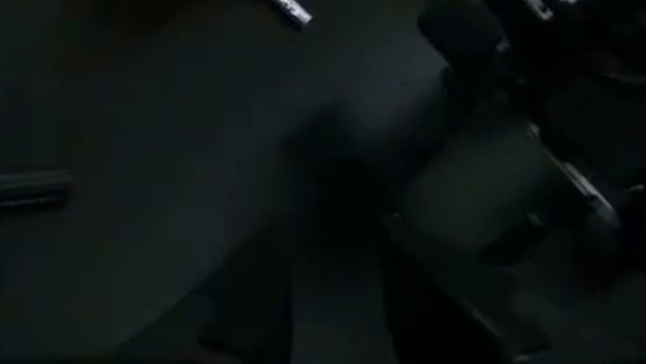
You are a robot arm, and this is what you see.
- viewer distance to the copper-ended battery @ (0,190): 8.1 inches.
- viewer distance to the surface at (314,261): 11.4 inches.
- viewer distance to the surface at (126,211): 9.5 inches.
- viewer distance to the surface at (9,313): 8.0 inches.
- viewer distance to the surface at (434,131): 15.3 inches.
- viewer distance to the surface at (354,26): 15.1 inches.
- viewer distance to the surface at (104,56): 10.4 inches.
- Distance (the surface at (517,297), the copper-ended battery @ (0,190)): 7.8 inches.
